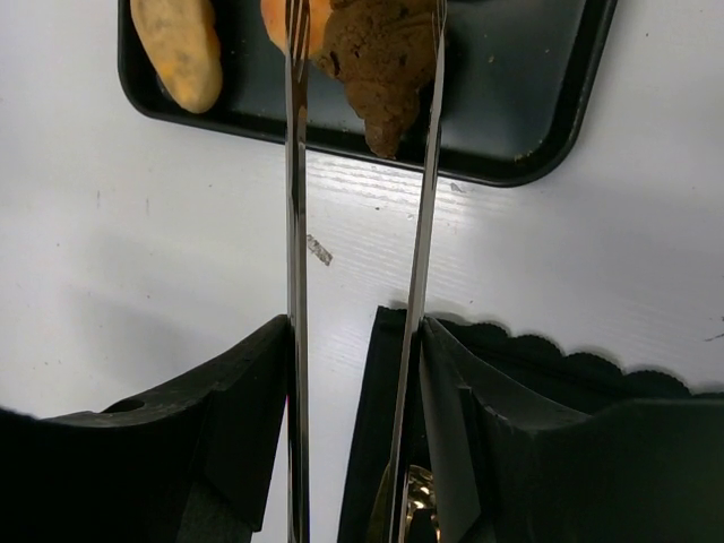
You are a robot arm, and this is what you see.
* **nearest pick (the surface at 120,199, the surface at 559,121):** the surface at 559,121
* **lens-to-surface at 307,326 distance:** 0.353 m
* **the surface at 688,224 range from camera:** 0.243 m
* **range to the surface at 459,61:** 0.270 m
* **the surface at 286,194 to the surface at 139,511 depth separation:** 0.273 m
